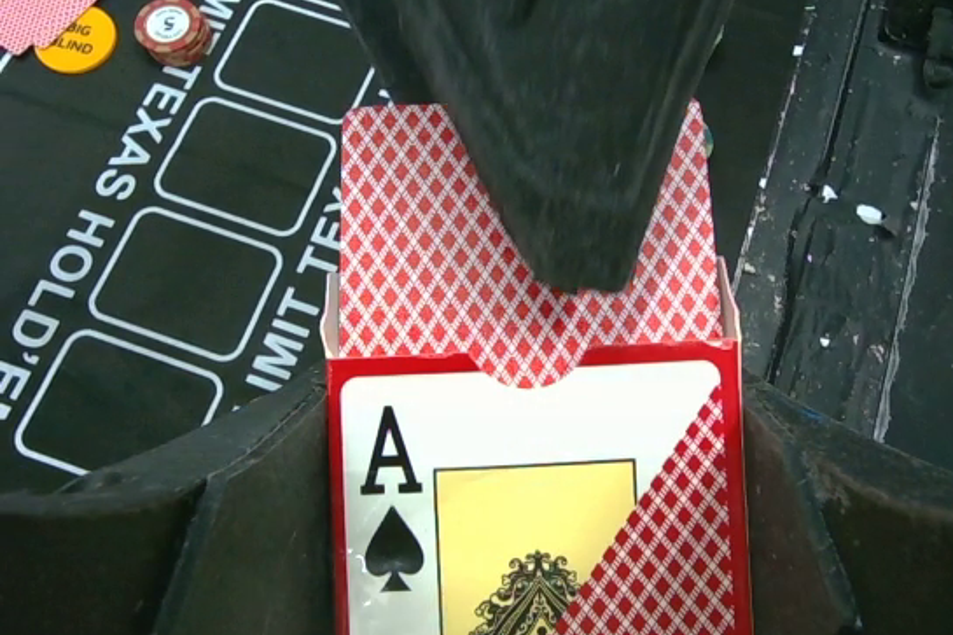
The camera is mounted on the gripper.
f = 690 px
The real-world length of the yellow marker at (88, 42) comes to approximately 47 millimetres.
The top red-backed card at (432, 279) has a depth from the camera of 112 millimetres.
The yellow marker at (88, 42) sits 430 millimetres from the camera.
